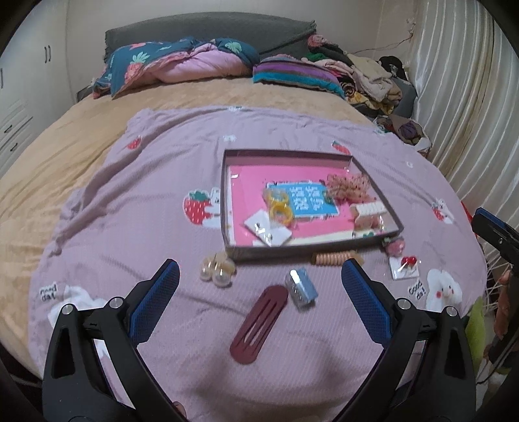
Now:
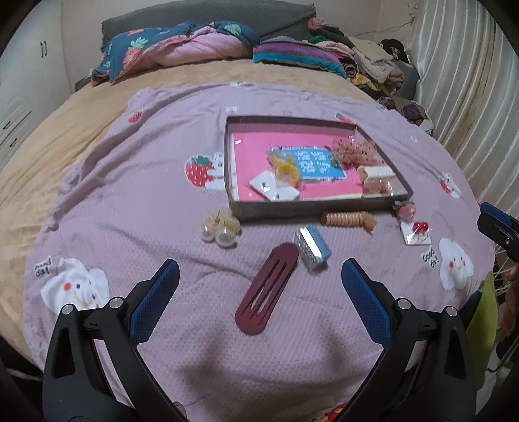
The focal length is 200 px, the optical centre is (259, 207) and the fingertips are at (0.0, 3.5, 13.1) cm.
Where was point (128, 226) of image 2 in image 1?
[130, 261]
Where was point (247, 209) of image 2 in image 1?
[242, 252]
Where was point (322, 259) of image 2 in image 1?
[309, 299]
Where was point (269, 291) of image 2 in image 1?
[260, 326]
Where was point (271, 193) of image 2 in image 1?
[265, 235]
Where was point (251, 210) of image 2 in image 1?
[245, 252]
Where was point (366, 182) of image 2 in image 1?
[357, 219]
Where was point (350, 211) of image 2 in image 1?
[339, 251]
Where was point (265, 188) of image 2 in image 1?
[259, 229]
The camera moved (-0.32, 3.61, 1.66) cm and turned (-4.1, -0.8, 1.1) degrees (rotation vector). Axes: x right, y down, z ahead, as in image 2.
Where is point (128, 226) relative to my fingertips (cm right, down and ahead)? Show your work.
In image 1: (130, 261)
Lens distortion: too large to triangulate
Depth by eye ~ 21.9 cm
Right of the camera ~ -17.0 cm
Down from the camera ~ 2.5 cm
From the fingertips = (right, down, depth) - fingertips = (-17.0, 2.5, 21.9) - (0.0, 3.5, 13.1) = (-17.0, -1.0, 8.8) cm
Between the fingers? no
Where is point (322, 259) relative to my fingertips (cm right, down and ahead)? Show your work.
In image 1: (309, 299)
Lens distortion: too large to triangulate
Depth by eye ~ 19.5 cm
Right of the camera ~ 6.6 cm
Down from the camera ~ 5.4 cm
From the fingertips = (right, down, depth) - fingertips = (6.6, 5.4, 19.5) - (0.0, 3.5, 13.1) = (6.6, 1.9, 6.4) cm
Between the fingers? no
